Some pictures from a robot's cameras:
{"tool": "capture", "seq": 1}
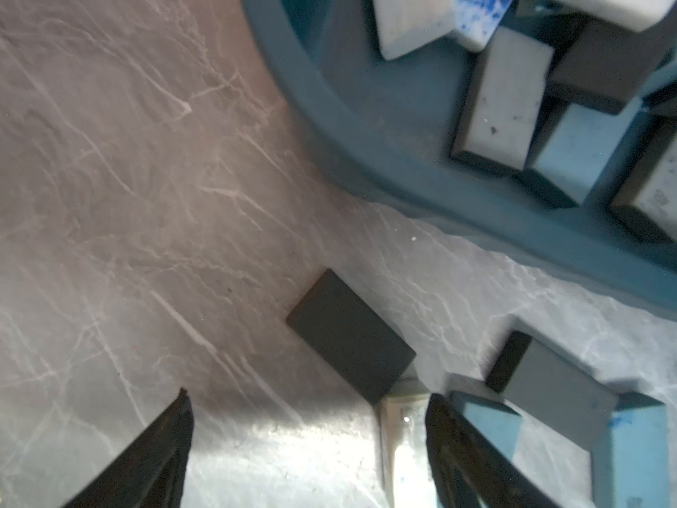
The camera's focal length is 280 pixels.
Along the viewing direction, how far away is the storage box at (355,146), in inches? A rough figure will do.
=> 2 inches
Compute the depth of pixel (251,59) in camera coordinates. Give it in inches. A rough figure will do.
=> 4 inches
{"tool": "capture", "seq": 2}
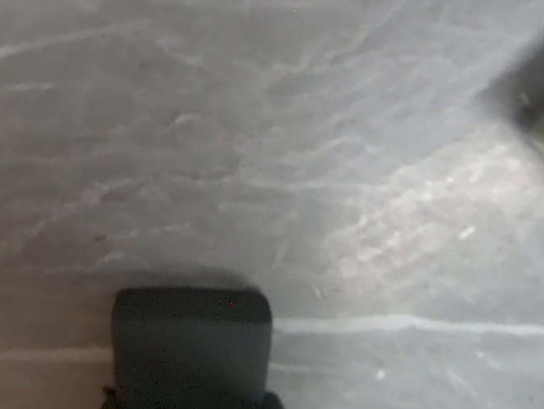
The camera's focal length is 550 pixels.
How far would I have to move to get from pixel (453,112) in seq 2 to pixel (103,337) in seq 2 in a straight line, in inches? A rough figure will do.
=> 3 inches
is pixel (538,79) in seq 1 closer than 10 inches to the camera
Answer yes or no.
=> yes
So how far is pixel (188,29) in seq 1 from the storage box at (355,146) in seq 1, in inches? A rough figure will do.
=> 4 inches
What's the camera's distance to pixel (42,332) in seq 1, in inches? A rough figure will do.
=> 4 inches
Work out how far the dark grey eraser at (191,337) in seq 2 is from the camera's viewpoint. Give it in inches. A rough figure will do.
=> 3 inches
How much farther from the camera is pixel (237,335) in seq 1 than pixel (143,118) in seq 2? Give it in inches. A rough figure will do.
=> 1 inch
